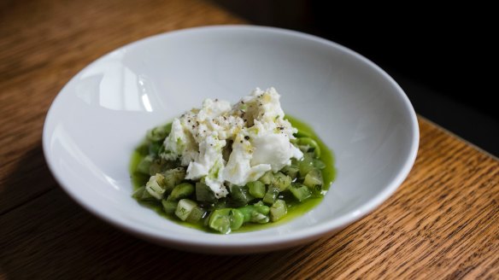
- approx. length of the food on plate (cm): 12
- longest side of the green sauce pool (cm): 12
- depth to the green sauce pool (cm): 48
